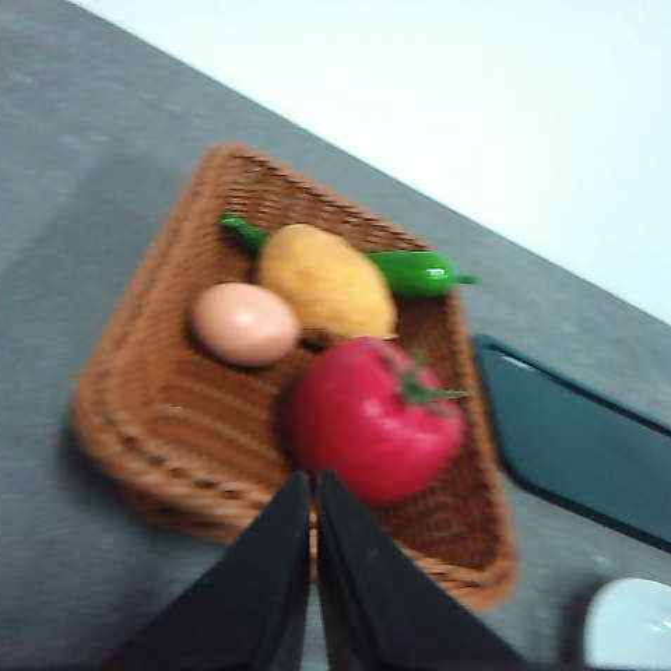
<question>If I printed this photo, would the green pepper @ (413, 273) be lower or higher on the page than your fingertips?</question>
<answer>higher</answer>
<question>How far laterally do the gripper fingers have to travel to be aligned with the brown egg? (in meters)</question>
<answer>0.038m left</answer>
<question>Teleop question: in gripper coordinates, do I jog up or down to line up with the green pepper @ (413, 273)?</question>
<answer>down</answer>
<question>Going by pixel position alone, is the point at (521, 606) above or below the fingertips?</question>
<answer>below</answer>
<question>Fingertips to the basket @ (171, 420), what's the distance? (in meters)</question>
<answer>approx. 0.194m</answer>
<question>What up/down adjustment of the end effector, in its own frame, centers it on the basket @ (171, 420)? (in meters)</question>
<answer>0.073m down</answer>
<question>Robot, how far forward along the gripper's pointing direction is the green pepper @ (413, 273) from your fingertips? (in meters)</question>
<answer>approx. 0.306m</answer>
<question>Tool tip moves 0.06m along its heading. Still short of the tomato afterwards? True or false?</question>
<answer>true</answer>
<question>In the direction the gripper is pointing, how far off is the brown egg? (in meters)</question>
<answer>approx. 0.207m</answer>
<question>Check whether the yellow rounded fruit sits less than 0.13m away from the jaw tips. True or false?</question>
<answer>false</answer>
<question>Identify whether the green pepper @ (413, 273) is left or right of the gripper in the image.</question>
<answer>right</answer>
